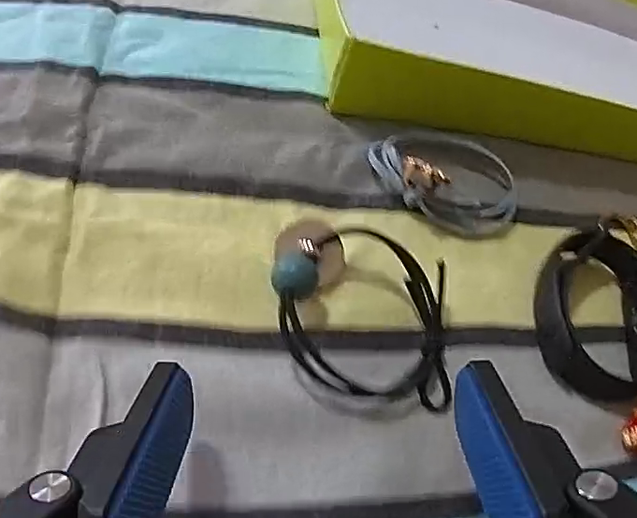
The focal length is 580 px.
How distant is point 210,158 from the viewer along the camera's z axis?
18.8cm

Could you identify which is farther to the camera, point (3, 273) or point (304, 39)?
point (304, 39)

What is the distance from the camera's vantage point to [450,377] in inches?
6.40

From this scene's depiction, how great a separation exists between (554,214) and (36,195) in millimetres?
190

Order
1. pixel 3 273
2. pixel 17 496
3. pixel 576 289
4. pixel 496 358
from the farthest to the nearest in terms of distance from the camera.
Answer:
pixel 576 289 > pixel 496 358 > pixel 3 273 > pixel 17 496

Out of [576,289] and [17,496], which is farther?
[576,289]

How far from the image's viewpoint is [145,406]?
103 millimetres

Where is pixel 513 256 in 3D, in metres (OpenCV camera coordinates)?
(0.070, 0.000, 0.198)

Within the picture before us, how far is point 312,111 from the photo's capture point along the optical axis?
215mm

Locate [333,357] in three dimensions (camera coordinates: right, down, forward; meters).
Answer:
(0.004, 0.027, 0.158)

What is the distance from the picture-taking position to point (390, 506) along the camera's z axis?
137 millimetres

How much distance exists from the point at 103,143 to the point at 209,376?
88 mm

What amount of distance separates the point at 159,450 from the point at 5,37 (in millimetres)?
187

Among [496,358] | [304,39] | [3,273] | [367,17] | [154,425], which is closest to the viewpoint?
[154,425]

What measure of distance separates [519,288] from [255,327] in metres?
0.093

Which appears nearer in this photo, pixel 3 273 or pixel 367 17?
pixel 3 273

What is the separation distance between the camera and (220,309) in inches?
6.24

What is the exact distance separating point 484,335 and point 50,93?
0.171 meters

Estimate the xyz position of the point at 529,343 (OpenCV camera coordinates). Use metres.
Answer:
(0.069, 0.028, 0.177)

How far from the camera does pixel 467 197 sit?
209 mm

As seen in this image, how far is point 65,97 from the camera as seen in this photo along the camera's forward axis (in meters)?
0.186

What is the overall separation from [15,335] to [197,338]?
5.0 centimetres

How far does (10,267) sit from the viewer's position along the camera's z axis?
146 mm
